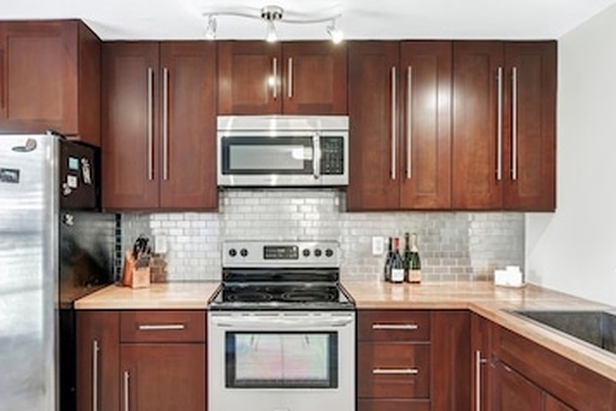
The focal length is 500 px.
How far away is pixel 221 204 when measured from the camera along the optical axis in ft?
10.8

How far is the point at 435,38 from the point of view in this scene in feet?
10.1

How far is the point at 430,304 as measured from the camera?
2.72 m

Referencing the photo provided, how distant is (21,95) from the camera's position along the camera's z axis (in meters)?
2.64

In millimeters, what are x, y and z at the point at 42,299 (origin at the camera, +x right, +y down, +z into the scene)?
(-1288, 456, 2336)

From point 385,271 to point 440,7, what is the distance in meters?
1.62

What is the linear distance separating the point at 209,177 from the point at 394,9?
138 cm

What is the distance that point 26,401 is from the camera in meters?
2.34

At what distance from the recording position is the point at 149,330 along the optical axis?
265 centimetres

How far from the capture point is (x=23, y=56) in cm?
264

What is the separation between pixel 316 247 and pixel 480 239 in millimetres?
1102

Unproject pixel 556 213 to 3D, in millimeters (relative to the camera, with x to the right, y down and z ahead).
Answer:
(1472, 51, 3109)

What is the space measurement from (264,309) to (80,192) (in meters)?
1.19

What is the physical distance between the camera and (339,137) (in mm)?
3030

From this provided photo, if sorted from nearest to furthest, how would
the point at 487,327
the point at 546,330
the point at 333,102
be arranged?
the point at 546,330 → the point at 487,327 → the point at 333,102

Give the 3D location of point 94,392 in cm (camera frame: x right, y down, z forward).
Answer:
(-115, 101, 260)

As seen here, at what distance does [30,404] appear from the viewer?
2337 mm

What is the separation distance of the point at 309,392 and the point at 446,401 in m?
0.74

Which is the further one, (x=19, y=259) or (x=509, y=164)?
(x=509, y=164)

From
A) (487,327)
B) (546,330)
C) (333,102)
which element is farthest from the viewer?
(333,102)

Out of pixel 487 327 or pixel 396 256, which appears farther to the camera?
pixel 396 256

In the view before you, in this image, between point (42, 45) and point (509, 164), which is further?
point (509, 164)

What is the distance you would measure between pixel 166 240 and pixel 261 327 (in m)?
1.05
